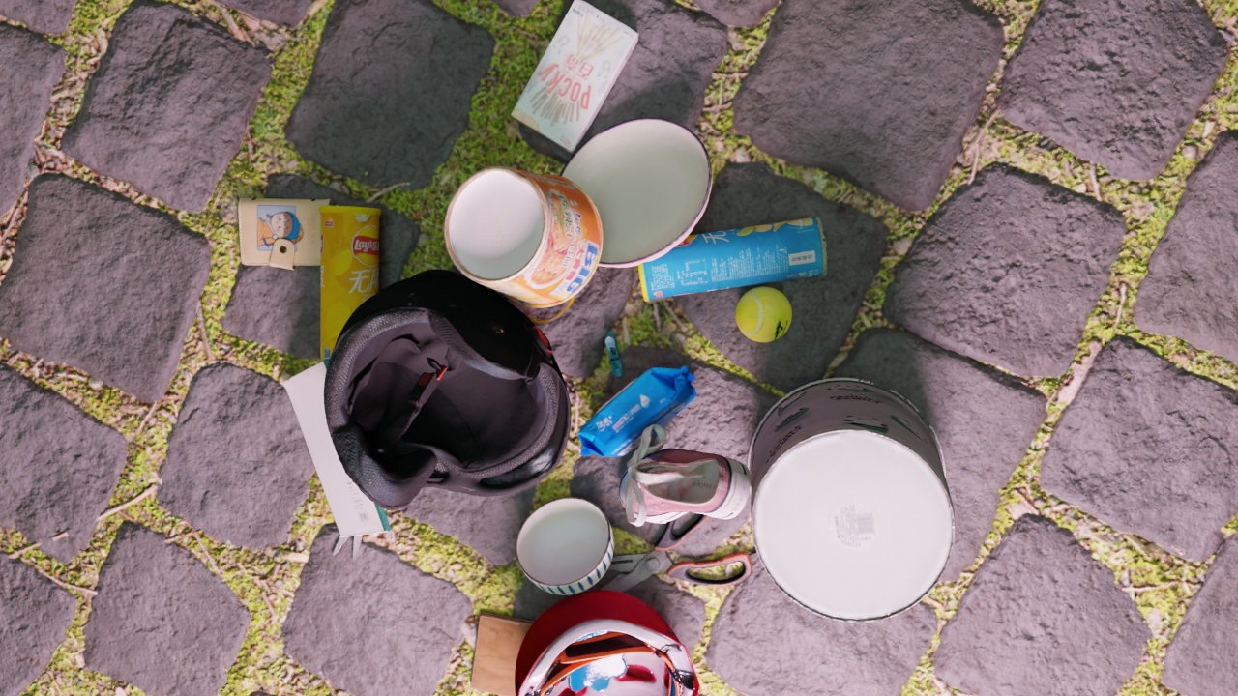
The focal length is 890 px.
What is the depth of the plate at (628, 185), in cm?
100.7
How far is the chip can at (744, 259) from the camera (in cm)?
102.2
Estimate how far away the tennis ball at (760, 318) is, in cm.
102.7
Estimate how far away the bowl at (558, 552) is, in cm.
106.4
